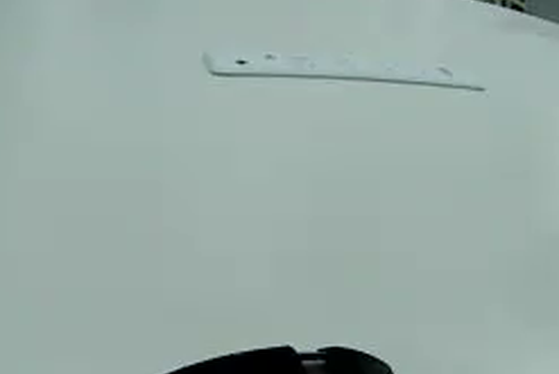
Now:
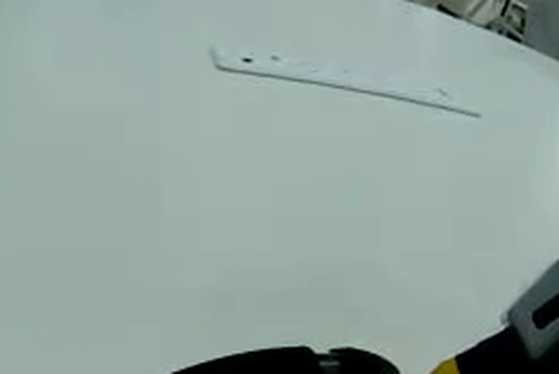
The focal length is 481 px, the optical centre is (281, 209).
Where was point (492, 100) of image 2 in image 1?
[498, 73]
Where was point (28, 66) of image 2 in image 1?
[29, 95]
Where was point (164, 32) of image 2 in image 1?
[161, 45]
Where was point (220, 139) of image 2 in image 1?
[223, 144]
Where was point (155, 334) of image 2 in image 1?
[169, 343]
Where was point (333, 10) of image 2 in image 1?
[330, 2]
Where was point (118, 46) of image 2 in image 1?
[117, 64]
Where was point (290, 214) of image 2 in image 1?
[298, 210]
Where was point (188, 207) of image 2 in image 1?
[196, 214]
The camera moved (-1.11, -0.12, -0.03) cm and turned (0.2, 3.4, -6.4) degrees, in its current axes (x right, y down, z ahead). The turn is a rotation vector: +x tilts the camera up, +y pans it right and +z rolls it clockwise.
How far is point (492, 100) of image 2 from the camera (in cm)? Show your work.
Match in image 1: (498, 73)
Lens distortion: too large to triangulate
Depth by eye ≈ 56.0 cm
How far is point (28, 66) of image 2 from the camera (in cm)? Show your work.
Match in image 1: (29, 95)
Lens distortion: too large to triangulate
Depth by eye ≈ 31.4 cm
